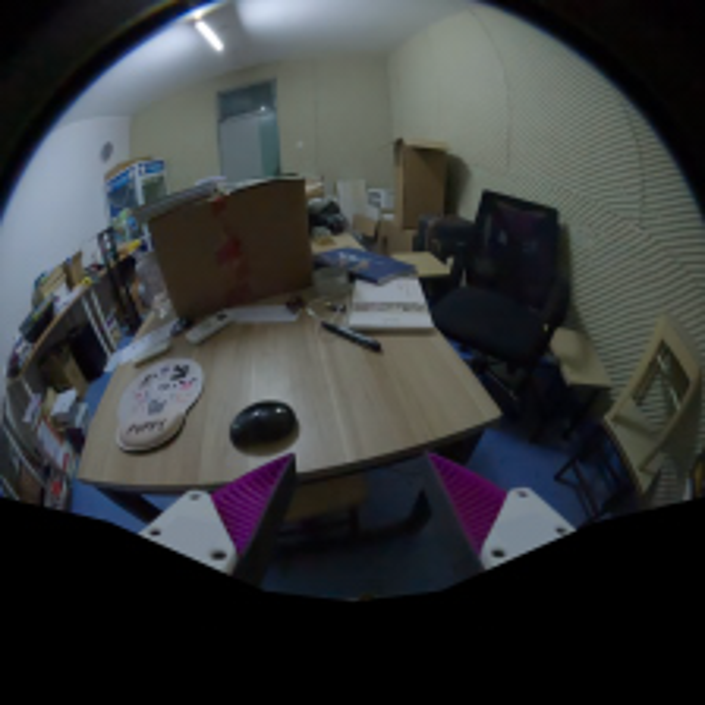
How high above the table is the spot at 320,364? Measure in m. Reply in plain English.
It's 0.000 m up.
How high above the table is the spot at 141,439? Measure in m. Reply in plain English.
It's 0.020 m up.
